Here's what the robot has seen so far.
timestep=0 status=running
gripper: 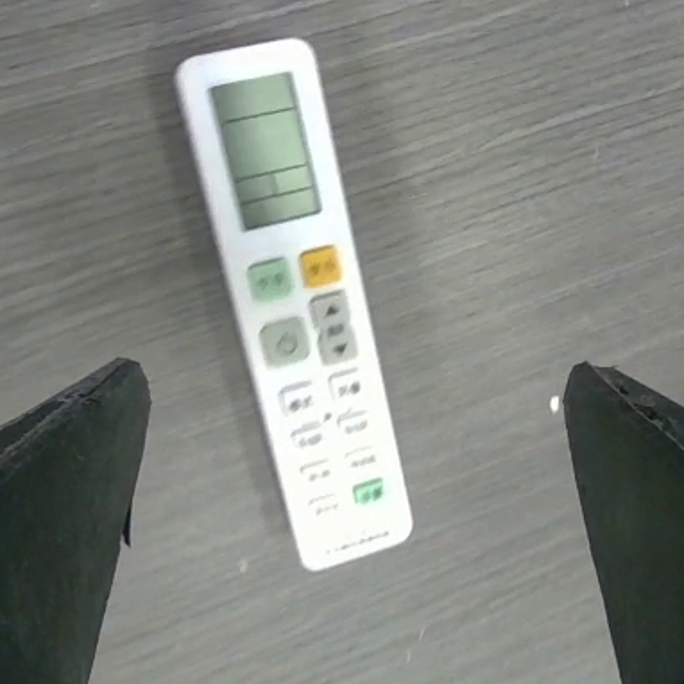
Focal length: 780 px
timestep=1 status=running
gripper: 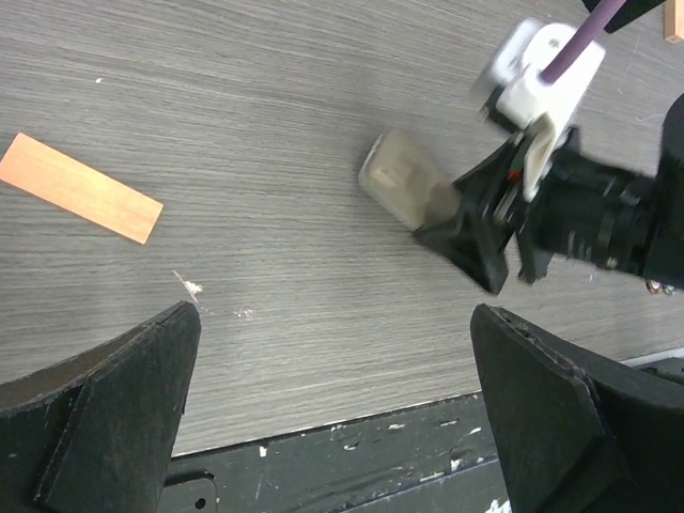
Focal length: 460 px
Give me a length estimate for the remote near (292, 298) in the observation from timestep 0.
That's around 14.9 cm.
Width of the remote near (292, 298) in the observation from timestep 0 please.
Best guess: 3.6 cm.
